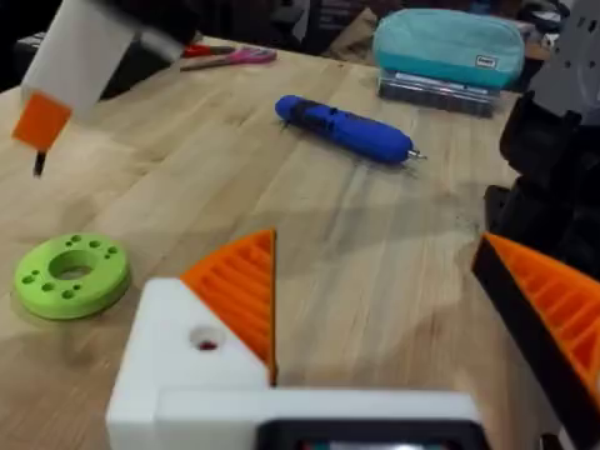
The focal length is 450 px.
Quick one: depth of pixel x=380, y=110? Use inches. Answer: ~29.2 inches
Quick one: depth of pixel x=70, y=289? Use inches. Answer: ~13.4 inches
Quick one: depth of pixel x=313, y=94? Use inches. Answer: ~30.2 inches
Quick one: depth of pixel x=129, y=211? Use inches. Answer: ~18.2 inches
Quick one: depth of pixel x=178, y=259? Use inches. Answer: ~16.3 inches
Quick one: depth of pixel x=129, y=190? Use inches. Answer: ~19.4 inches
